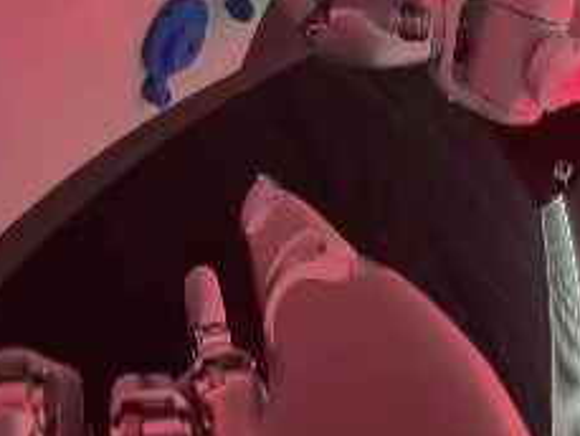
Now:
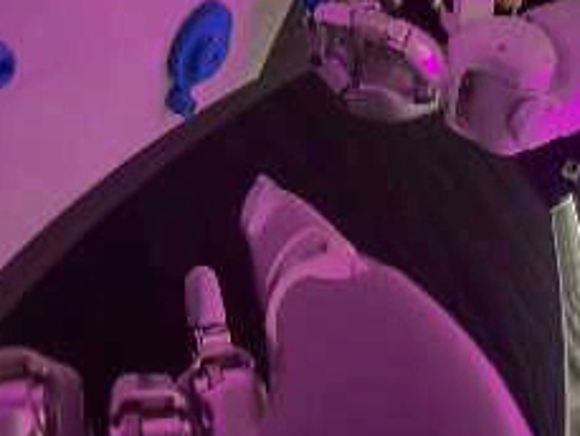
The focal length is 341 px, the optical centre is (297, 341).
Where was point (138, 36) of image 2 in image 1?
[109, 29]
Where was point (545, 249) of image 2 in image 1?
[535, 251]
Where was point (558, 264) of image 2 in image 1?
[547, 266]
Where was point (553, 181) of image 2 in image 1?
[544, 180]
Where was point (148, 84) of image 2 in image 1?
[121, 76]
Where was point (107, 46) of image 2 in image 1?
[78, 39]
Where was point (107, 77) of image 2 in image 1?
[80, 69]
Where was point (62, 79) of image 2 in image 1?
[33, 71]
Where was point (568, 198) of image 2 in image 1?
[558, 199]
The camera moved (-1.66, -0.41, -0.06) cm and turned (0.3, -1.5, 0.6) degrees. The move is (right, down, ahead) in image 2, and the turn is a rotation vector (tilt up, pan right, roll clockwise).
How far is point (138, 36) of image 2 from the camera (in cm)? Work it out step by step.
Same point in image 1: (109, 29)
Lens distortion: too large to triangulate
Depth: about 16.2 cm
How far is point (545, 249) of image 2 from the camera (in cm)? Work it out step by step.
Same point in image 1: (535, 251)
Lens distortion: too large to triangulate
Depth: about 178.0 cm
